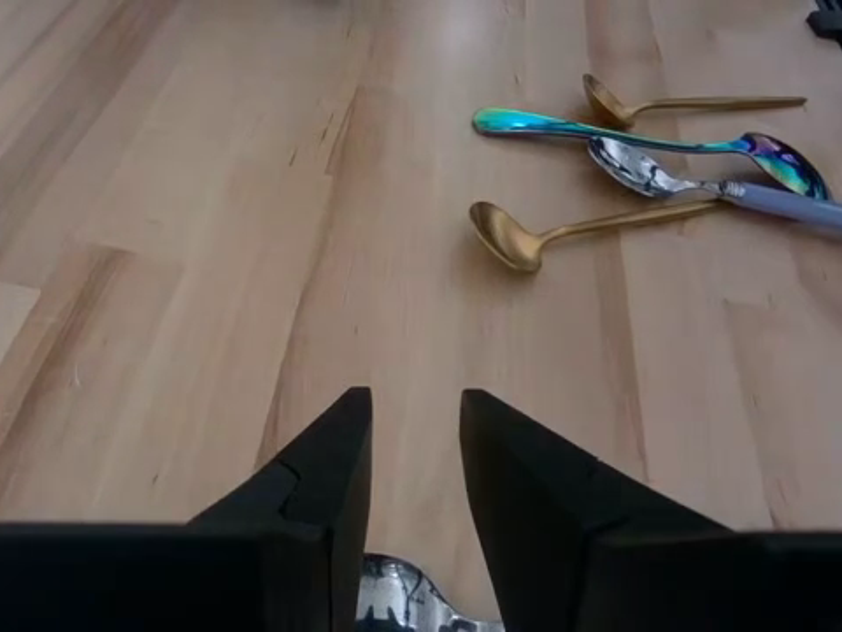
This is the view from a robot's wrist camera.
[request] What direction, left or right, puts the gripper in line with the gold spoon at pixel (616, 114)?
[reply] Right.
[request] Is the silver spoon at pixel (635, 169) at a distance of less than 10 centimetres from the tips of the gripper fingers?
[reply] No.
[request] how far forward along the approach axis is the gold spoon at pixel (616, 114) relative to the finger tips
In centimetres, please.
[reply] 23.2 centimetres.
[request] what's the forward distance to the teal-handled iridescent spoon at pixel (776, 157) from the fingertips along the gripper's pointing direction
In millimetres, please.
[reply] 216 millimetres.
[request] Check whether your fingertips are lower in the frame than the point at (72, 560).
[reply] No.
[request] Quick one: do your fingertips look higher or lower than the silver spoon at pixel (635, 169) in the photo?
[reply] Lower.
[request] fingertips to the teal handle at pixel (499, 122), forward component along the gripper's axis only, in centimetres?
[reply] 21.7 centimetres.
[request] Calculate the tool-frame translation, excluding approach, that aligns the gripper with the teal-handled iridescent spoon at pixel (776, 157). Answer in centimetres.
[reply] Right 20.4 centimetres, then up 3.5 centimetres.
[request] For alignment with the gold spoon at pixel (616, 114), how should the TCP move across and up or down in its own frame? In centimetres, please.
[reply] Right 12.2 centimetres, then up 5.6 centimetres.
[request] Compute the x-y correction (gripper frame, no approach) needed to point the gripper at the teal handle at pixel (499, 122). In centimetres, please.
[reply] Right 5.5 centimetres, then up 5.2 centimetres.
